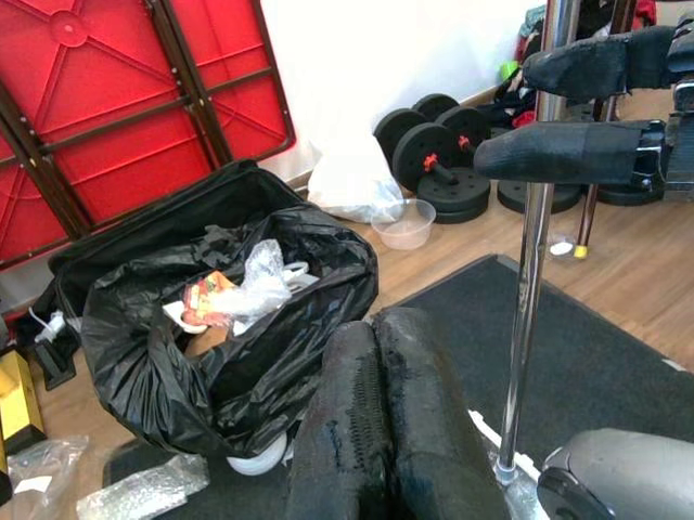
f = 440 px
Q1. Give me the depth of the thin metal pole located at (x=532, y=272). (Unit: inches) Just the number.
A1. 16.0

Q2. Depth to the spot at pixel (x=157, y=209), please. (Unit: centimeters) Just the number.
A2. 89.2

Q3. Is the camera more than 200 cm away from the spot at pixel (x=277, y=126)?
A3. No.

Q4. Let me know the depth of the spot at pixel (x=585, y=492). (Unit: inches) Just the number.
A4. 13.6

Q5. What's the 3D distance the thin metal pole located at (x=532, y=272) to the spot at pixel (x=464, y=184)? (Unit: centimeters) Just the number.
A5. 84.3

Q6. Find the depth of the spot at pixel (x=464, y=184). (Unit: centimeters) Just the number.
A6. 120.9

